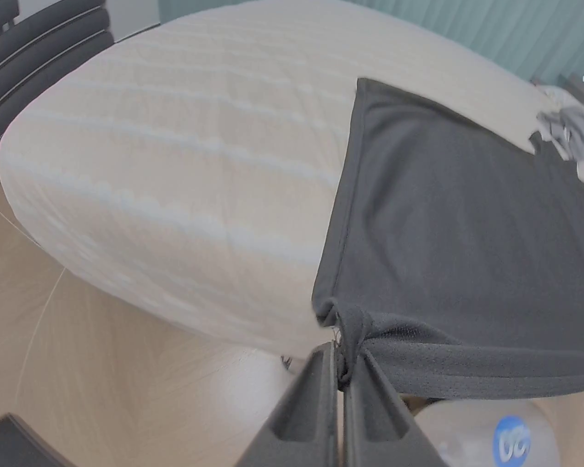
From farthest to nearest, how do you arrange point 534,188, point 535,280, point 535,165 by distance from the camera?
point 535,165 > point 534,188 > point 535,280

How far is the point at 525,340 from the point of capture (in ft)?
0.439

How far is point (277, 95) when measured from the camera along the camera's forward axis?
271 mm

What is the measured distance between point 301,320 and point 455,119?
0.353 meters

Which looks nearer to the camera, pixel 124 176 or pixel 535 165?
pixel 124 176

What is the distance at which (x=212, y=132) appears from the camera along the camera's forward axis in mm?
229

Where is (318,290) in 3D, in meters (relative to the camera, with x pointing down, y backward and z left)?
(0.039, -0.160, -0.018)

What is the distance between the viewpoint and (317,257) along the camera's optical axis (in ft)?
0.586

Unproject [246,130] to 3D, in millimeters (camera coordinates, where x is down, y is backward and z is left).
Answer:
(-104, -235, 49)

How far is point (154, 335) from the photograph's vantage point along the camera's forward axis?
0.511m

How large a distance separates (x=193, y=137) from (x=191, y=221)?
0.301 ft

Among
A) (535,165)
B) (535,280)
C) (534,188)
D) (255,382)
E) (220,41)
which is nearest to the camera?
(535,280)

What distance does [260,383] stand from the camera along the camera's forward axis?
1.594 ft

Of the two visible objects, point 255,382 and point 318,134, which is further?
point 255,382

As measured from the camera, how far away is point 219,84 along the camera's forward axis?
0.900 feet

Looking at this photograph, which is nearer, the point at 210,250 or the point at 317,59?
the point at 210,250

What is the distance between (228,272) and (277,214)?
2.40 inches

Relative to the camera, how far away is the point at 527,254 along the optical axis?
0.603 feet

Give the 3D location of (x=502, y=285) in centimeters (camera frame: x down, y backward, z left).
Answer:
(5.0, -16.1, -18.8)

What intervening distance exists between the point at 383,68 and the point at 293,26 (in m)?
0.264

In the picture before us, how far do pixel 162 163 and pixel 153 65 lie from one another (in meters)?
0.231

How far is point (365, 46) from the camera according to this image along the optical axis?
0.429m

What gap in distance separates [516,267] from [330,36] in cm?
56.3
